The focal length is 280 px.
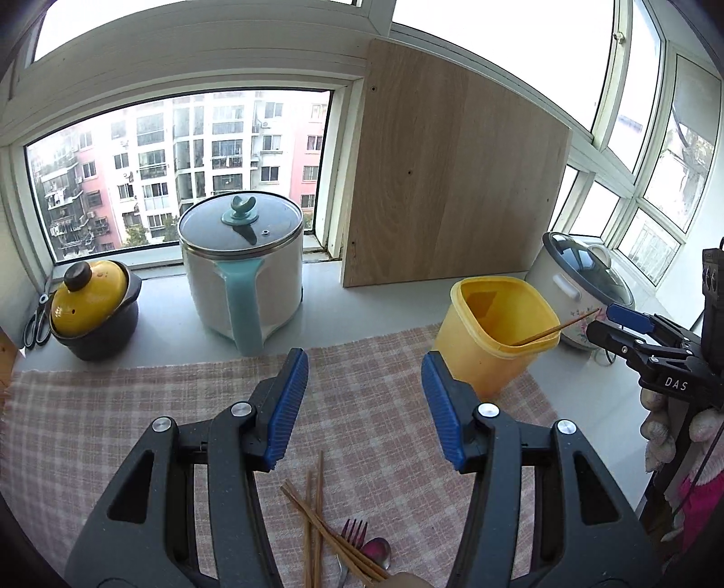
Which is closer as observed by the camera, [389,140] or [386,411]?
[386,411]

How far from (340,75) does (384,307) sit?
1.252 ft

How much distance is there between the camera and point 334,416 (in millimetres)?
304

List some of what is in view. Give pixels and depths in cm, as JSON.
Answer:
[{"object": "white electric cooking pot", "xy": [245, 263], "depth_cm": 27.2}]

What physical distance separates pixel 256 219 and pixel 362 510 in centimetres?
36.0

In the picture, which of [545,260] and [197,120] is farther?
[545,260]

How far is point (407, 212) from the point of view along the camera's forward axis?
45.0cm

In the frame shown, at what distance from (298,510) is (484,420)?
255 mm

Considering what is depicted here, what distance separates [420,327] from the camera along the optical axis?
44.5 centimetres

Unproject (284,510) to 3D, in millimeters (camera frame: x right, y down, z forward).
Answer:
(-80, 229, 206)

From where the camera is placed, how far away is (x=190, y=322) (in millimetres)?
362

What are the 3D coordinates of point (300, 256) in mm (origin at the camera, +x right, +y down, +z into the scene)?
(-84, -40, 367)

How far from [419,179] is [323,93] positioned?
0.220 meters

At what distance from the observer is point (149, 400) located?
250mm

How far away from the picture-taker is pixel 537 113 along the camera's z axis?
418mm

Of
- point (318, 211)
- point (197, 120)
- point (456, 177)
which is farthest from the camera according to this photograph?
point (318, 211)

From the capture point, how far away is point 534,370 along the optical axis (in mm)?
406

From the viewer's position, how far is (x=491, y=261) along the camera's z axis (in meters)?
0.594
